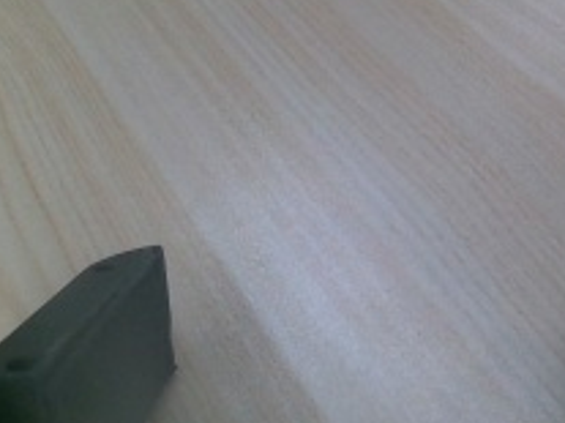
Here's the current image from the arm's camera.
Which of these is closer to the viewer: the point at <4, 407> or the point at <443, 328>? Pretty sure it's the point at <4, 407>.
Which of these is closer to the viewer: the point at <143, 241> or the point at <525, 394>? Pretty sure it's the point at <525, 394>.
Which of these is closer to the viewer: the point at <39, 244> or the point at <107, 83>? Pretty sure it's the point at <39, 244>.
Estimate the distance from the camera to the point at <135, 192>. Looks like 4.9 in.
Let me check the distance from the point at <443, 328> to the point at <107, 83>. My estimate is 3.7 in.
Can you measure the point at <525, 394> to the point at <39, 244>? They're about 3.7 in apart.
